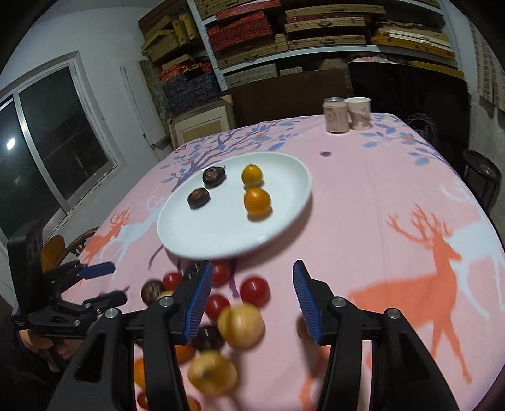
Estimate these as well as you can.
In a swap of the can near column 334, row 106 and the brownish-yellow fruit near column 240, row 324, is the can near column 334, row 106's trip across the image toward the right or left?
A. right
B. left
B
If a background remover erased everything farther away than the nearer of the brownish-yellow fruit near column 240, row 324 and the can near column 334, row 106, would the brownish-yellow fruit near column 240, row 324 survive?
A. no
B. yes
B
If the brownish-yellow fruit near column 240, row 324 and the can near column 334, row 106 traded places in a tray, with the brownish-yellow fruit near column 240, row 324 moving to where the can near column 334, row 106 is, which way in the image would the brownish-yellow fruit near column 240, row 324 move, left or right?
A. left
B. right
B
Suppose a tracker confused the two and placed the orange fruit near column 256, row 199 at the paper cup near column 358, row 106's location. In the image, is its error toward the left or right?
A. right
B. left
A
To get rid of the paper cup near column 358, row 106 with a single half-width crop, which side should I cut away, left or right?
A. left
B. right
B
